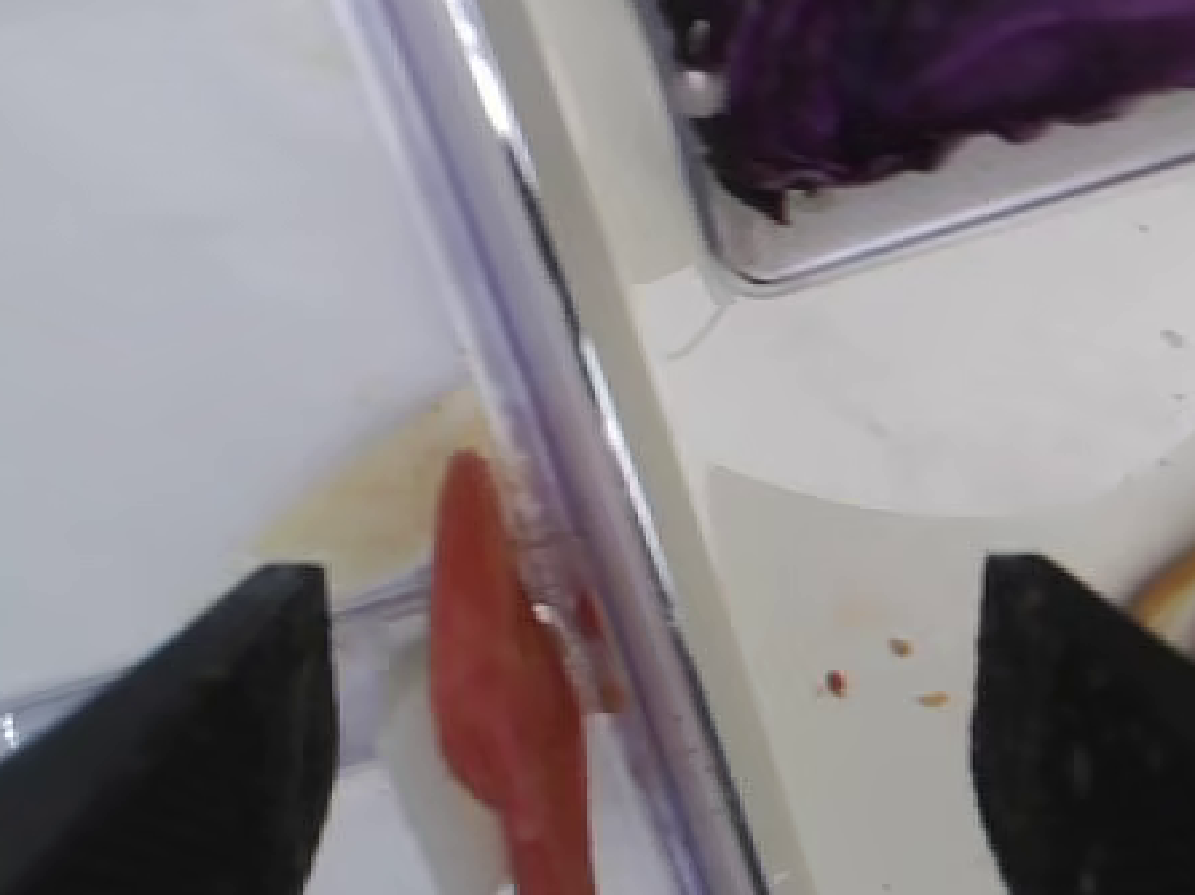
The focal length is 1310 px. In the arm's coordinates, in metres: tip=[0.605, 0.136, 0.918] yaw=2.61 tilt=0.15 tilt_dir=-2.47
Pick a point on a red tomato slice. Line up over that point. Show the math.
Red tomato slice: at (505, 706)
Spot straight below the gripper: (608, 341)
Offset right in the image ≈ -0.019 m
Offset up in the image ≈ -0.051 m
Image right, in the arm's axes = (cos(yaw), sin(yaw)) = (cos(2.61), sin(2.61)) = (-0.862, 0.507)
Image up, in the arm's axes = (-sin(yaw), cos(yaw)) = (-0.507, -0.862)
Move = offset right · image right + offset up · image up = -0.019 · (-0.862, 0.507) + (-0.051) · (-0.507, -0.862) = (0.042, 0.034) m
Target = tip + move = (0.605, 0.136) + (0.042, 0.034) = (0.647, 0.170) m
Length of the move = √(0.042² + 0.034²) = 0.054 m
Lined up before moving (within 0.02 m)? 0.054 ≥ 0.02, so no
